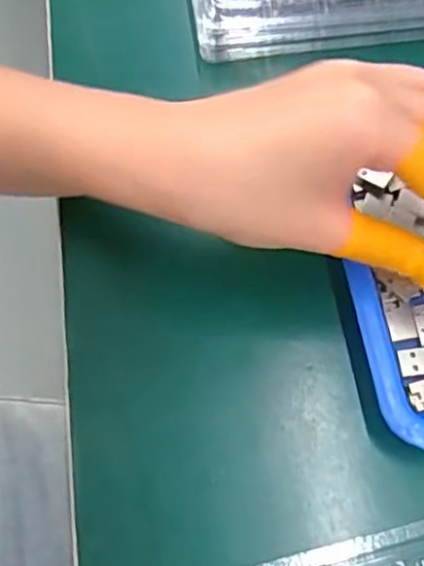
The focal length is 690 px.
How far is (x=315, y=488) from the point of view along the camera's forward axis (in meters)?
0.279

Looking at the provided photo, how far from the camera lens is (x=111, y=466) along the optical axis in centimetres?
29.5

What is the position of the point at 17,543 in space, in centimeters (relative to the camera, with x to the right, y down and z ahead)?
(-11.4, 15.5, 43.3)

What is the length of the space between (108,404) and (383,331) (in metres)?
0.122

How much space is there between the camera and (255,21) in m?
0.338

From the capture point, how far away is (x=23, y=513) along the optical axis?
44.1cm

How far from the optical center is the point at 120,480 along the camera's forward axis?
0.959 feet

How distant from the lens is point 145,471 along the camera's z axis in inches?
11.56

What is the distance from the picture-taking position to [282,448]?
0.291 m

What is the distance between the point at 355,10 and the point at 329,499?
0.237m

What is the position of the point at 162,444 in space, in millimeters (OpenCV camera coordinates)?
(-20, 68, 298)

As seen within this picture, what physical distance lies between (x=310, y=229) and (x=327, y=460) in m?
0.104

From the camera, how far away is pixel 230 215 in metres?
0.241

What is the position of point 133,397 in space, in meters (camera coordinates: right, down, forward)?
(-0.033, 0.049, 0.307)

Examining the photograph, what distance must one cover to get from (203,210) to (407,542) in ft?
0.491

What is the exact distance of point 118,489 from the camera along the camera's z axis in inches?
11.44
